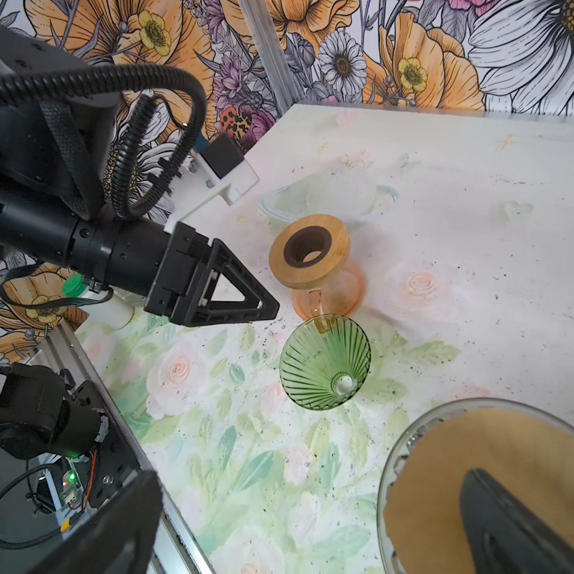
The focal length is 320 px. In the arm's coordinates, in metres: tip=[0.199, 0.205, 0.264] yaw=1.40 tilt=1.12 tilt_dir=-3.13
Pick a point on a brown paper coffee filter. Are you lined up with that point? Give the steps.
Brown paper coffee filter: at (564, 471)
Where the gripper would land if it went straight down: (369, 511)
Gap right in the image ≈ 0.089 m
Gap up in the image ≈ 0.011 m
Image right, in the arm's axes = (cos(yaw), sin(yaw)) = (cos(1.40), sin(1.40)) = (0.170, 0.985)
Image up, in the arm's axes = (-sin(yaw), cos(yaw)) = (-0.985, 0.170)
Move = gap right * image right + gap up * image up = 0.089 * (0.170, 0.985) + 0.011 * (-0.985, 0.170) = (0.004, 0.090) m
Target = tip + move = (0.199, 0.205) + (0.004, 0.090) = (0.203, 0.295) m
Length of the move = sqrt(0.004^2 + 0.090^2) = 0.090 m
Lined up (within 0.02 m)? 0.090 >= 0.02, so no
